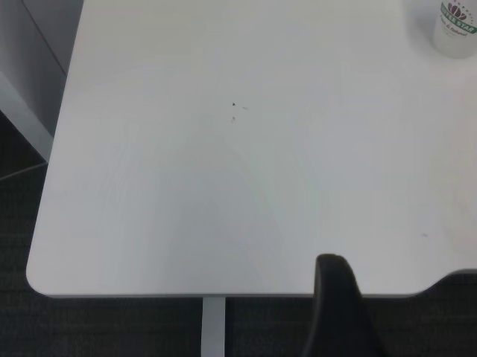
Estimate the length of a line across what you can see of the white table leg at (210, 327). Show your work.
Actual size ≈ 6.2 cm
Edges: (202, 327), (224, 327)
Apparent size = 224 − 202 = 22 px
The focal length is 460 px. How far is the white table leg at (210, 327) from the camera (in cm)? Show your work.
Distance from the camera = focal length × actual size ÷ apparent size = 460 × 6.2 ÷ 22 = 129.6 cm
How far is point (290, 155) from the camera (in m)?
0.548
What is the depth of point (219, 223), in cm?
51.5
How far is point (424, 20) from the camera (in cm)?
62.4
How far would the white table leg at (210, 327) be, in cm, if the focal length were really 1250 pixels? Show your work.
Distance from the camera = focal length × actual size ÷ apparent size = 1250 × 6.2 ÷ 22 = 352.3 cm
